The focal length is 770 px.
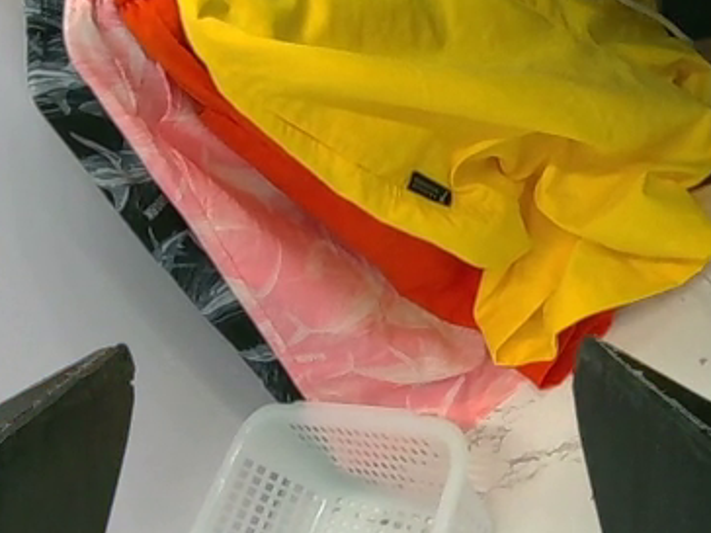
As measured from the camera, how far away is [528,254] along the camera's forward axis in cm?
60.7

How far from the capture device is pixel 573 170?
21.98 inches

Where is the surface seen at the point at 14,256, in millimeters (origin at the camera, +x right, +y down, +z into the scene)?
(-279, -8, 626)

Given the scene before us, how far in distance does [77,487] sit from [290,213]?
0.465 m

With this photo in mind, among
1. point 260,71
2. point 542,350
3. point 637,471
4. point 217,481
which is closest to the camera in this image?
point 637,471

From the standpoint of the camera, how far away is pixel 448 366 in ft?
2.150

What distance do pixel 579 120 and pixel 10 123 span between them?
0.450m

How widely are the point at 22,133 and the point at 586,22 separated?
0.461 m

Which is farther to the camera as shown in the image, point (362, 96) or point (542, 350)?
point (542, 350)

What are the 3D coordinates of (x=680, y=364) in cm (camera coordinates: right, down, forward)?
(24.2, 7.2, 56.4)

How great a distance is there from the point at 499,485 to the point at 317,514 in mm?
192

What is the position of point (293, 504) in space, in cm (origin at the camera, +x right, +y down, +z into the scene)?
(-5.8, 22.3, 71.6)

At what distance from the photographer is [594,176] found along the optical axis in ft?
1.812

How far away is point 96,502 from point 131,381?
28 mm

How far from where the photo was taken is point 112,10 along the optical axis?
461 millimetres

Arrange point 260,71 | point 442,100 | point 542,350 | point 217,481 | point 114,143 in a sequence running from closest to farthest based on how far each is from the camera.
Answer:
point 260,71
point 442,100
point 114,143
point 542,350
point 217,481

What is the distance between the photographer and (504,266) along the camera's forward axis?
58.5 centimetres

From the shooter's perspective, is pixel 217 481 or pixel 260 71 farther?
pixel 217 481

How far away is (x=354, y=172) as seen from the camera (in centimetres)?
48.7

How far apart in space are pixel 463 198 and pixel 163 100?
0.214m

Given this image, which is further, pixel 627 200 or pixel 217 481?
pixel 217 481

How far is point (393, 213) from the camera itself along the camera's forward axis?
1.680ft

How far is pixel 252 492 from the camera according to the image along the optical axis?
0.694 m
